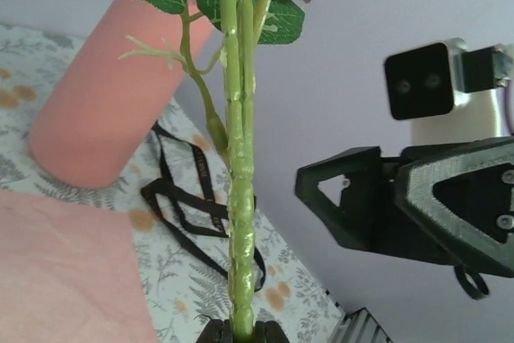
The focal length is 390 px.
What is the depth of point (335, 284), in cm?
81.9
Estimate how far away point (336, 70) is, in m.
0.721
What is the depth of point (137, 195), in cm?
56.2
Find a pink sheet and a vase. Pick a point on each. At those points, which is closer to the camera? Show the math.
Pink sheet: at (4, 327), depth ≈ 33.9 cm
Vase: at (112, 93), depth ≈ 40.7 cm
Comparison: 33.9 < 40.7
Closer to the camera: pink sheet
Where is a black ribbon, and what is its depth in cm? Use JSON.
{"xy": [162, 187], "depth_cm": 59.6}
